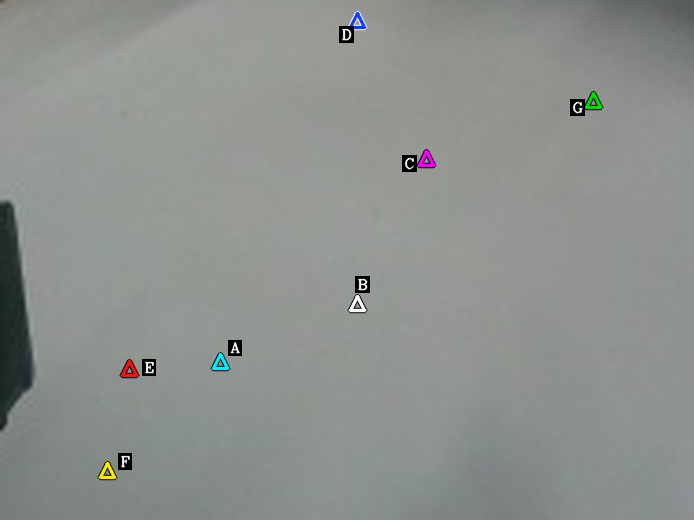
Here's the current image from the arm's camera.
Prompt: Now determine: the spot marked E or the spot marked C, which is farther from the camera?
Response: The spot marked C.

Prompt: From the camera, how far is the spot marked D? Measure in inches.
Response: About 11.6 in.

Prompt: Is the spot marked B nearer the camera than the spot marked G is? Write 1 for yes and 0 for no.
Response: 1

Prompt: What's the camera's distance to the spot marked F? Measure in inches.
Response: About 6.4 in.

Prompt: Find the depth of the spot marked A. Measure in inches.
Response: About 7.3 in.

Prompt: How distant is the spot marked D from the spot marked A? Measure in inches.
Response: About 6.4 in.

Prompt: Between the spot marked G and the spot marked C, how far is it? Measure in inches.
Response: About 3.1 in.

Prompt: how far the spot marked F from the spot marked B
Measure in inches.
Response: About 2.8 in.

